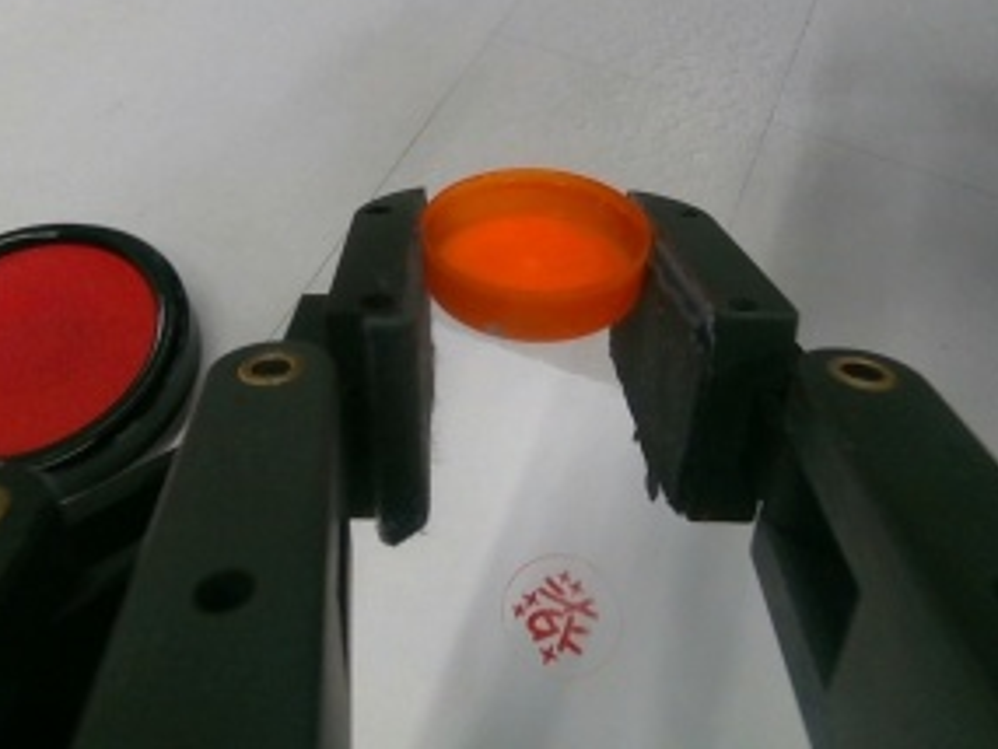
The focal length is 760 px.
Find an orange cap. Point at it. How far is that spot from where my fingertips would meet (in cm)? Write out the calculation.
Where the fingertips would meet: pixel (506, 296), depth: about 10.8 cm
Orange cap: pixel (537, 253), depth: about 8.4 cm
Ahead = object depth - fingertip depth = 8.4 - 10.8 = -2.4 cm
Right of the fingertips: about 0.2 cm
Down from the fingertips: about -0.4 cm
Total distance = sqrt(ahead^2 + right^2 + down^2) = sqrt((-2.4)^2 + 0.2^2 + (-0.4)^2) = 2.4 cm
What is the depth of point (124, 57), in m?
0.240
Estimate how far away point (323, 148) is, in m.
0.221
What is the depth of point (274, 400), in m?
0.068
